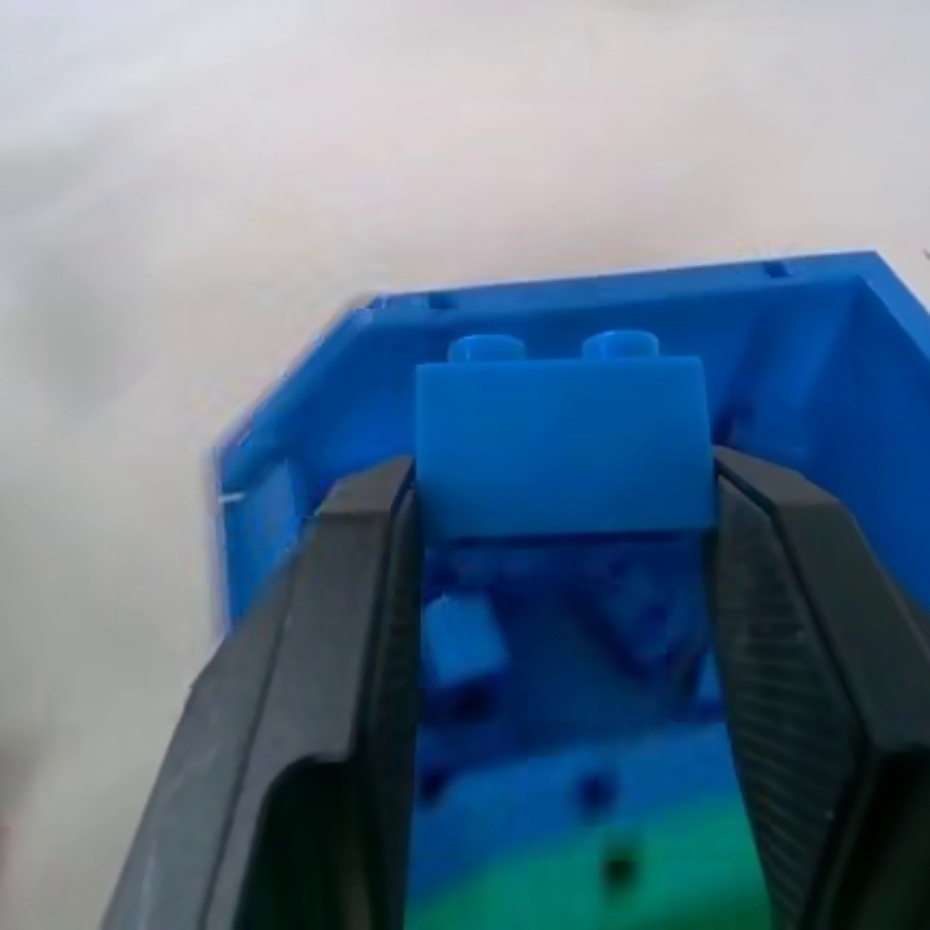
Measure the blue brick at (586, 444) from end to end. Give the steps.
True size ≈ 3.2 cm
Edges: (415, 450), (708, 440)
Size in pixels = √((708 - 415)² + (450 - 440)²) = 293 px
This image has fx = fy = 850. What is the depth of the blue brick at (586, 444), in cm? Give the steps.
Distance from the camera = focal length · true size / size in pixels = 850 · 3.2 / 293 = 9.3 cm
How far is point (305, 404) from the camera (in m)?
0.188
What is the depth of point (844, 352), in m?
0.230
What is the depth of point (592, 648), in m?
0.207
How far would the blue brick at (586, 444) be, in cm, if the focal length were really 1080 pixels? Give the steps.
Distance from the camera = focal length · true size / size in pixels = 1080 · 3.2 / 293 = 11.8 cm
